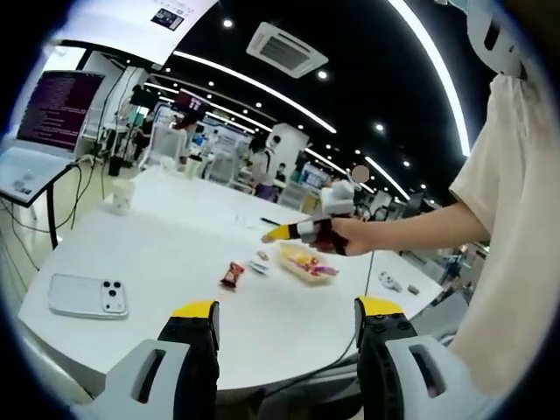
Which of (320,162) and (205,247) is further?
(320,162)

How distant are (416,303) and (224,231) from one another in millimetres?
918

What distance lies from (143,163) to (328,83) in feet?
10.52

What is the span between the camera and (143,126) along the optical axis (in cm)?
274.5

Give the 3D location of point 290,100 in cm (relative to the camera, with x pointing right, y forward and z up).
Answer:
(16.3, 355.9, 251.7)

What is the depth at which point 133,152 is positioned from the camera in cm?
284.8

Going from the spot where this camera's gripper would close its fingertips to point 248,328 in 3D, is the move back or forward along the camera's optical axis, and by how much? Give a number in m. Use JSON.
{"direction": "forward", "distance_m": 0.148}

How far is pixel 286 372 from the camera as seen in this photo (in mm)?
208

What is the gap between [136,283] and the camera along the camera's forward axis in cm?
22.7

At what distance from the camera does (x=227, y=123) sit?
17.398ft

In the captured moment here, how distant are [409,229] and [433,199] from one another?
5.87 meters

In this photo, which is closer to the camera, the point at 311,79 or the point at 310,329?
the point at 310,329

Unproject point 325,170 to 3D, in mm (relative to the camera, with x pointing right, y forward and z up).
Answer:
(1193, 5038, 1231)

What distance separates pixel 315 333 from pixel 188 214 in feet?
1.72

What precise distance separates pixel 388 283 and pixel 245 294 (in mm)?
693

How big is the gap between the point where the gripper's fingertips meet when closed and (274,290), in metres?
0.32

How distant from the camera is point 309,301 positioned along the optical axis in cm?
42.7

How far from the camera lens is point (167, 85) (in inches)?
167.28

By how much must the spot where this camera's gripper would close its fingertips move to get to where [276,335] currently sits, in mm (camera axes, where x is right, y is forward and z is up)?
(-11, 157, -167)

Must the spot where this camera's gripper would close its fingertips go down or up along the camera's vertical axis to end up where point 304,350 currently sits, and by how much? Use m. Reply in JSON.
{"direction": "down", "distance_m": 0.194}

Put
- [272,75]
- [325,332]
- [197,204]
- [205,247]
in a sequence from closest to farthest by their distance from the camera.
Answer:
[325,332]
[205,247]
[197,204]
[272,75]

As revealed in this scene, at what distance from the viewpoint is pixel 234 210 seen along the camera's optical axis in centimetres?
84.9

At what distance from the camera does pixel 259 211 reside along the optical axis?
1027 mm

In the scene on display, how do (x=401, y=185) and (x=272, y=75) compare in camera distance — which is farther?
(x=401, y=185)

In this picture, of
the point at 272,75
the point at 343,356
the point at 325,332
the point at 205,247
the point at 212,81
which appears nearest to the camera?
the point at 343,356

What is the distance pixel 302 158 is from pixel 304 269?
433.4cm

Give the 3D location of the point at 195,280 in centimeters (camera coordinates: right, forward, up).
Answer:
(-17.5, 32.3, -13.2)
